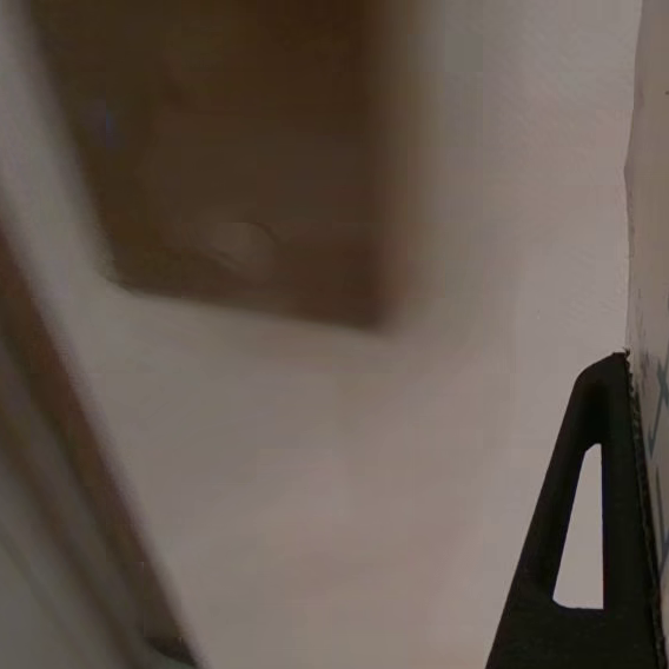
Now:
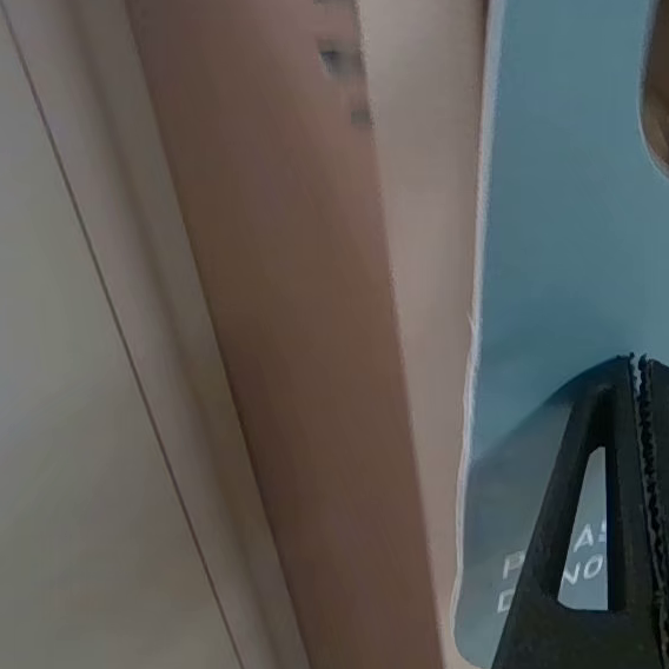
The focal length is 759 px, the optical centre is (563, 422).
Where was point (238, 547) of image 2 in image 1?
out of view
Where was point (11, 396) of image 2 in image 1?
out of view
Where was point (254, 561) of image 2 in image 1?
out of view
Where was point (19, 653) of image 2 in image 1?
out of view
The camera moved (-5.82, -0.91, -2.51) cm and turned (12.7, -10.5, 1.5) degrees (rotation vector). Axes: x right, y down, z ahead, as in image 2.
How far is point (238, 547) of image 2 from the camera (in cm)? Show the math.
Match in image 1: out of view, so can't triangulate
Estimated depth ≈ 60.8 cm
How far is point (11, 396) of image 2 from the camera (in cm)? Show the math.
Match in image 1: out of view, so can't triangulate
Estimated depth ≈ 42.2 cm
